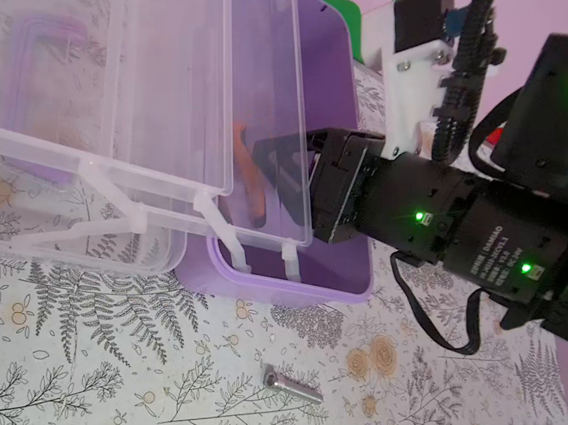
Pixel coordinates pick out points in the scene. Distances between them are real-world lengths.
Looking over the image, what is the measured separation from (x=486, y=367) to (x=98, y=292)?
499mm

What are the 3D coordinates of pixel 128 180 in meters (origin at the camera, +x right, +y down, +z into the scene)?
(-0.073, -0.015, 0.180)

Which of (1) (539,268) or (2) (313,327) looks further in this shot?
(2) (313,327)

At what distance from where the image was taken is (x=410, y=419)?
1.463ft

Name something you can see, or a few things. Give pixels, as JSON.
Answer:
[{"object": "purple handle", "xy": [22, 80]}, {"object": "orange-and-black handle", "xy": [248, 167]}, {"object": "clear tray", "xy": [110, 24]}, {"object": "lilac box", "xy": [315, 279]}]

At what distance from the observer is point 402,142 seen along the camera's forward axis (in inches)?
11.94

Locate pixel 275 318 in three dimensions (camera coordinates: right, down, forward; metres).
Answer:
(-0.010, 0.091, 0.368)

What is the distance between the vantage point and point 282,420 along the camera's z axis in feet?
1.11

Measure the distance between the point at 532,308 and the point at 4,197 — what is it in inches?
12.65

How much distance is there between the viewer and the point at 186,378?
290 mm

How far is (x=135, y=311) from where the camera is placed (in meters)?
0.28

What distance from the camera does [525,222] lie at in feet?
0.84

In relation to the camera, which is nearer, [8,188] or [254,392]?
[8,188]

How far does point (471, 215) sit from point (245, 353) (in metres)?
0.18

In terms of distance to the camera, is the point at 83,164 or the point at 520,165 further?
the point at 520,165

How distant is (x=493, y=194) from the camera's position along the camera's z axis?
0.27m

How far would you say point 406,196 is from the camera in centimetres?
28.6

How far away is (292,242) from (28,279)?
0.18 m
